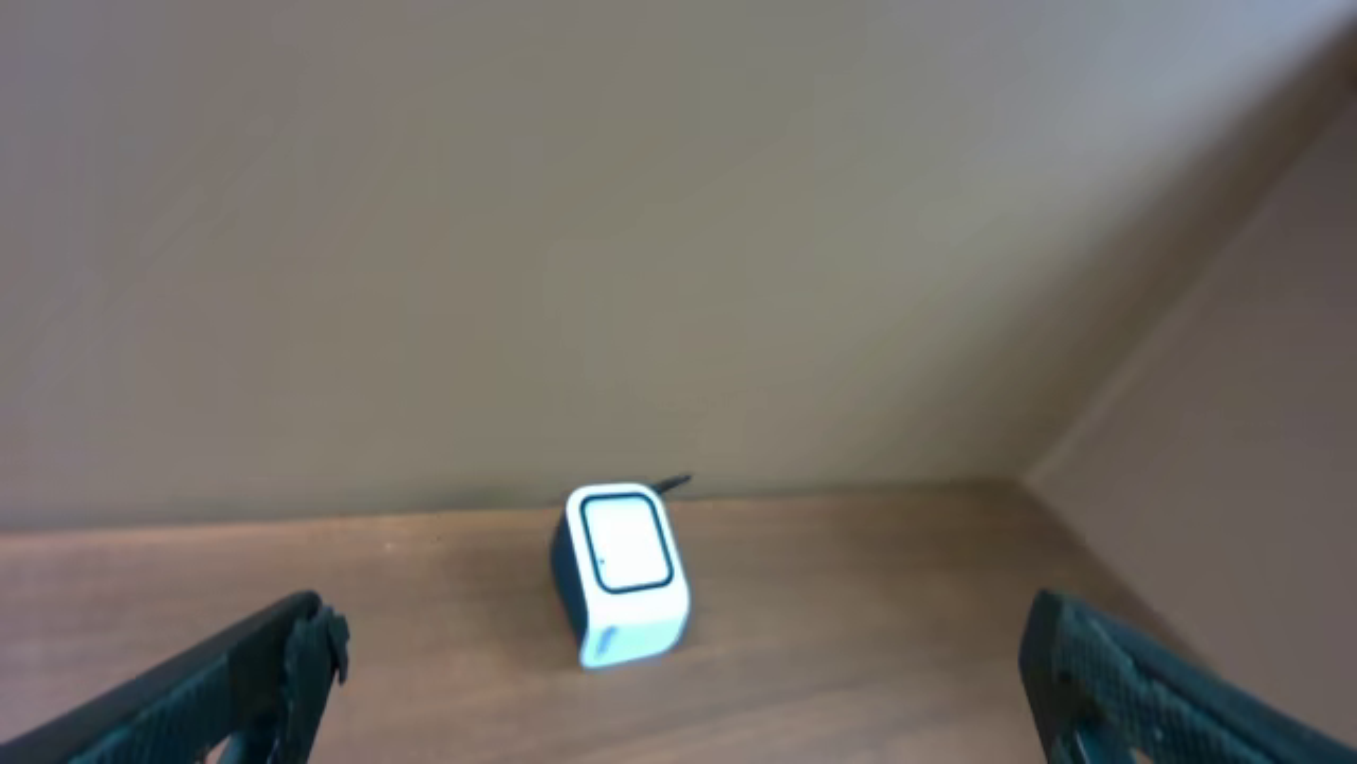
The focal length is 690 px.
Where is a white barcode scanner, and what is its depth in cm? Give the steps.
Location: (615, 550)
Edges: (619, 485), (622, 664)
Span in the image = sqrt((622 - 619)**2 + (664 - 485)**2) = 179 px
Physical span ~ 14.2 cm
Distance from the camera = focal length * physical span / span in the image = 690 * 14.2 / 179 = 54.7 cm
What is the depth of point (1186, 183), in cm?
76.3
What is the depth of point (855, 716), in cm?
60.0
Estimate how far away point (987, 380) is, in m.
0.86
